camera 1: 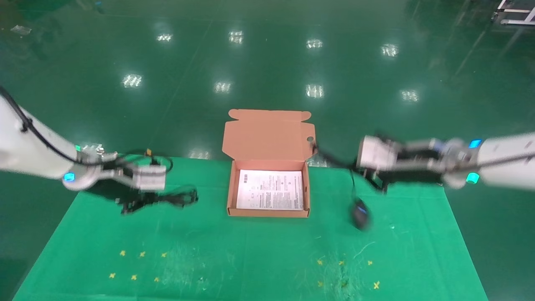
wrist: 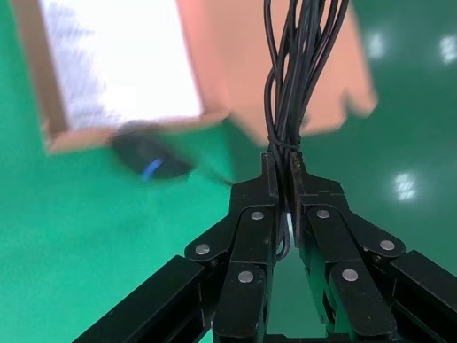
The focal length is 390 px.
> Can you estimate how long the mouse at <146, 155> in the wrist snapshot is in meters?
0.074m
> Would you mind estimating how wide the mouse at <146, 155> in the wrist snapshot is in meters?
0.048m
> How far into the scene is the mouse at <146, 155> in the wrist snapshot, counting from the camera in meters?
0.393m
